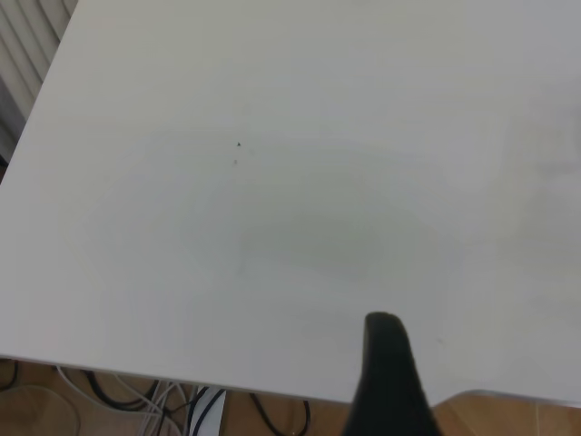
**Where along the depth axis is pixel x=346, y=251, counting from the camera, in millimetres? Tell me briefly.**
Pixel x=346, y=251 is at a depth of 506 mm.

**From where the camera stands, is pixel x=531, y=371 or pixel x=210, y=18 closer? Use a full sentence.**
Comparing how far pixel x=531, y=371 and pixel x=210, y=18 are from the camera, the nearer is pixel x=531, y=371.

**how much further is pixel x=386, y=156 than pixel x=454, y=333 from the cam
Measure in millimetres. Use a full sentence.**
Pixel x=386, y=156 is more remote from the camera than pixel x=454, y=333 by 78 mm.

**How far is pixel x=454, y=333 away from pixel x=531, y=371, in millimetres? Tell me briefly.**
The distance from pixel x=454, y=333 to pixel x=531, y=371 is 66 mm.

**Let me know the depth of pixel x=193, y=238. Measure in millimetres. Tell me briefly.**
Pixel x=193, y=238 has a depth from the camera of 511 mm.

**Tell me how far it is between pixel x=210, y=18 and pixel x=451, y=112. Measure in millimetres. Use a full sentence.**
The direct distance between pixel x=210, y=18 and pixel x=451, y=112 works out to 287 mm.

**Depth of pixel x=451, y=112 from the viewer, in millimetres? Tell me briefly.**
Judging by eye, pixel x=451, y=112 is 575 mm from the camera.

